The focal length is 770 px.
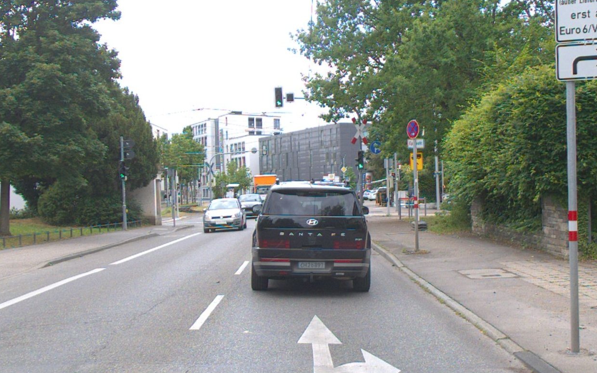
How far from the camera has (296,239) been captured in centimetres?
1112

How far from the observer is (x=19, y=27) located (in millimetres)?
27628

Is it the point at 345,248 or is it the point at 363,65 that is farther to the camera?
the point at 363,65

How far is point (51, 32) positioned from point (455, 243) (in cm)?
1640

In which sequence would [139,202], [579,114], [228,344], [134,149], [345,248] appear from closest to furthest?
[228,344] < [345,248] < [579,114] < [134,149] < [139,202]

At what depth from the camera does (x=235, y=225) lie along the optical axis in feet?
115

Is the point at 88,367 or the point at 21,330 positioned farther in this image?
the point at 21,330

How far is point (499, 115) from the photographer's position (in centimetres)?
1768

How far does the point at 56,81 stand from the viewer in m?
27.1

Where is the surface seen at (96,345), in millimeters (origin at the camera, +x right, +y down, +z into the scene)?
(-2031, 1527, 7817)

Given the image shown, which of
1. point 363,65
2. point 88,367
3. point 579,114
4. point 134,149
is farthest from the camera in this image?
point 134,149

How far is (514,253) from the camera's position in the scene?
16.8 metres

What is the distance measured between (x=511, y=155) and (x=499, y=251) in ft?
7.15

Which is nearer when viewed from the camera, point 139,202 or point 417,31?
point 417,31

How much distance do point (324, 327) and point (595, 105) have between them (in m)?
8.82

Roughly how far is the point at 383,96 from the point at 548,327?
2253 centimetres

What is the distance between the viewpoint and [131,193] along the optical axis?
45.2 m

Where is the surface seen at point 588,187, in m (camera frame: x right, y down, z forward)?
(5.86, 0.03, 15.50)

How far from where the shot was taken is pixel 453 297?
11252 mm

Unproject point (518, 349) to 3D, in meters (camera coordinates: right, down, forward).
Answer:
(2.17, 1.53, 7.56)

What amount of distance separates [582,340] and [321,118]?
92.5 feet

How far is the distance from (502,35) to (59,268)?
1554 cm

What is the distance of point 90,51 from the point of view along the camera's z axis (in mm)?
28200
